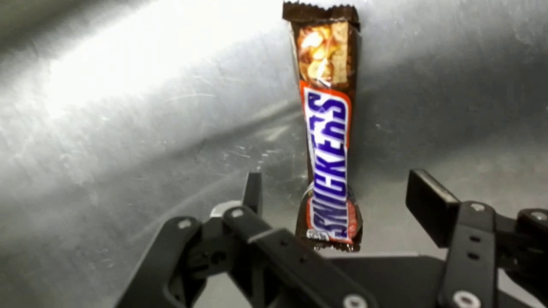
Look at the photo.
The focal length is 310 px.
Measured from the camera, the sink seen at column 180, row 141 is 184 millimeters away.
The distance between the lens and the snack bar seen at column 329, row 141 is 145 millimeters.
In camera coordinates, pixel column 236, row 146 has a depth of 181 millimeters.
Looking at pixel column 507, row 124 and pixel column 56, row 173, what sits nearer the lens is pixel column 507, row 124.
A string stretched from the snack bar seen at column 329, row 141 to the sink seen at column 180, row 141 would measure 90 millimeters.
